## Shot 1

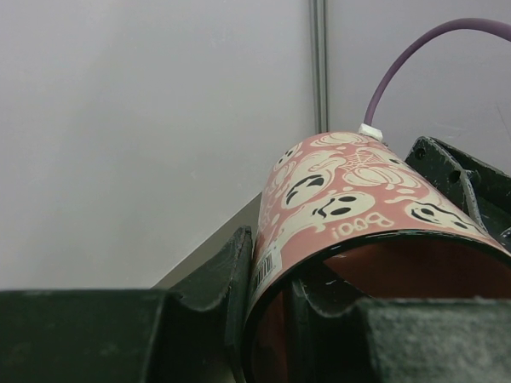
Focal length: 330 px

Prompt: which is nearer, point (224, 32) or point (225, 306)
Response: Point (225, 306), by the look of it.

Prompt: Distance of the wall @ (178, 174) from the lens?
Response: I'd estimate 63.3cm.

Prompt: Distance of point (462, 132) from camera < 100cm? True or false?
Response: true

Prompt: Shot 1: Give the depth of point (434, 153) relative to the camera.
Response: The depth is 19.2cm.

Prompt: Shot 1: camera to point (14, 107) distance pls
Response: I'd say 40.7cm.

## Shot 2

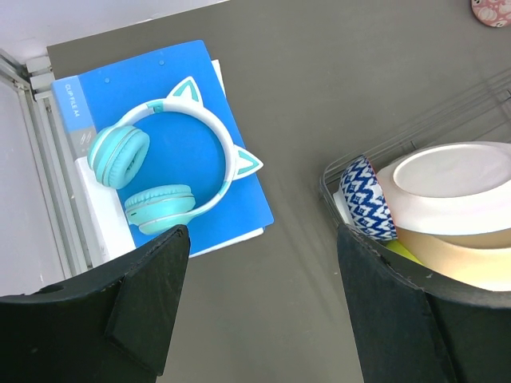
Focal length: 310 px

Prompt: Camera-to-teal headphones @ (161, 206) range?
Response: The teal headphones @ (161, 206) sit about 38.7cm away.

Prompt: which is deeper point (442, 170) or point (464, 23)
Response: Point (464, 23) is further away.

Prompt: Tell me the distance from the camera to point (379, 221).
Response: Depth: 36.0cm.

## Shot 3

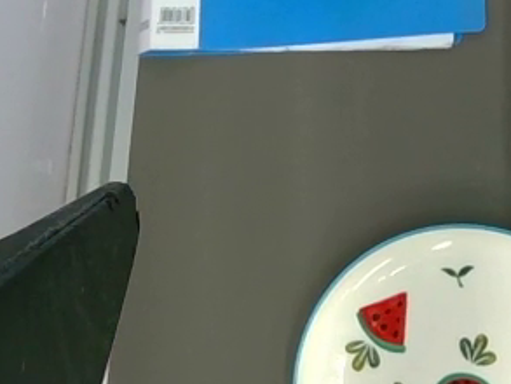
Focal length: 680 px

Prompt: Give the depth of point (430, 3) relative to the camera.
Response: I'd say 43.4cm.

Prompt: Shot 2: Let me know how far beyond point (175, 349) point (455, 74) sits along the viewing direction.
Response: 8.5cm.

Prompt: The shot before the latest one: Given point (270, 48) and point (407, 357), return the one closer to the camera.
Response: Point (407, 357) sits closer.

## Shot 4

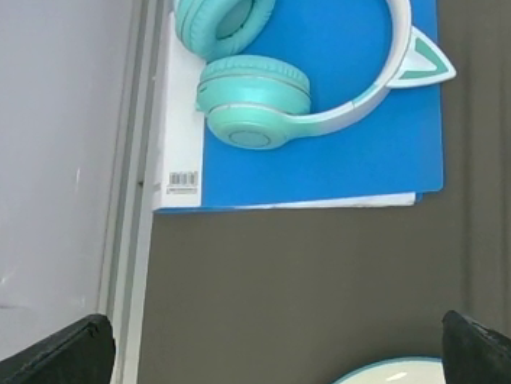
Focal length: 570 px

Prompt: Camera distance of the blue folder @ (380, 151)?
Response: 45.1cm or so.

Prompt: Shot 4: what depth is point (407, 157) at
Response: Maybe 44.2cm.

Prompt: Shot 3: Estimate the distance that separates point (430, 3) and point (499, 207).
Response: About 14.1cm.

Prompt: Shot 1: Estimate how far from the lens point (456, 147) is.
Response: Its depth is about 71.5cm.

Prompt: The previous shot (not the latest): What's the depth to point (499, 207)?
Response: I'd estimate 41.6cm.

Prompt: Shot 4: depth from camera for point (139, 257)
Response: The depth is 51.9cm.

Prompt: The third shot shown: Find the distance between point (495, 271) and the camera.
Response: The camera is 40.6cm from point (495, 271).

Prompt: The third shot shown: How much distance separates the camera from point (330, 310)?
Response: Roughly 43.2cm from the viewpoint.

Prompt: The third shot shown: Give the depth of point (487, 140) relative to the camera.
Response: Roughly 42.1cm.

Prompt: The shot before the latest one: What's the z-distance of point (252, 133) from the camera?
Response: Somewhere near 47.7cm.

